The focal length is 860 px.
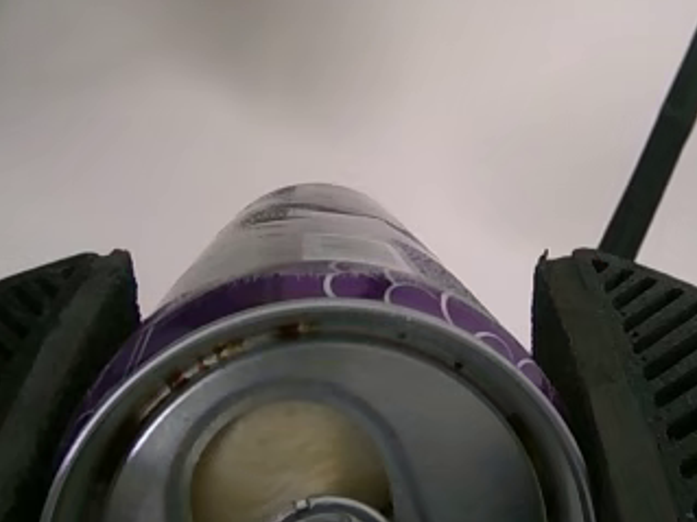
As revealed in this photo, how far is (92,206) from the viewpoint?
0.330 m

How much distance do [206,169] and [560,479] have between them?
0.270m

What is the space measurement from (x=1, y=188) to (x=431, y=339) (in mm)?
276

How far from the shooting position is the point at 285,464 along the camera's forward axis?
0.282 ft

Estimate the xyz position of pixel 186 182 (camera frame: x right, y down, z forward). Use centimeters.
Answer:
(-6.2, -3.1, 33.7)

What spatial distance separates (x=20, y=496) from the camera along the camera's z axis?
0.081m

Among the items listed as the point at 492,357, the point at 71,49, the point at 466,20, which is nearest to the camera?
the point at 492,357

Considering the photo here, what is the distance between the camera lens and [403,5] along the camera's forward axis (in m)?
0.350

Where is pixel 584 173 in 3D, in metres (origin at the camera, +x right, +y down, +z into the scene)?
(0.104, -0.039, 0.373)

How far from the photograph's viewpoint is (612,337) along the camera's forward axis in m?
0.096

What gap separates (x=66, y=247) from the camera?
1.081ft

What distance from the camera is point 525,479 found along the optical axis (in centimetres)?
8.7

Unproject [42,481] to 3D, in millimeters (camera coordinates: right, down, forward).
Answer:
(-30, 21, 87)

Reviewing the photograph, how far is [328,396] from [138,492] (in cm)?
2.0

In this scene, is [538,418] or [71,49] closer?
[538,418]

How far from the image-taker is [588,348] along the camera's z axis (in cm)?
9.5

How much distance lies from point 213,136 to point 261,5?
2.18 inches

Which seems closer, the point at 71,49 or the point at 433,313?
the point at 433,313

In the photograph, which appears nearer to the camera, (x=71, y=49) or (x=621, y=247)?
(x=71, y=49)

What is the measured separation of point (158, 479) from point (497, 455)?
1.31 inches

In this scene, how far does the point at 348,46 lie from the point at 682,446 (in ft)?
0.947

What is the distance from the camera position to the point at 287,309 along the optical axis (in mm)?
85

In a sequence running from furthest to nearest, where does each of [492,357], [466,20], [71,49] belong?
1. [466,20]
2. [71,49]
3. [492,357]
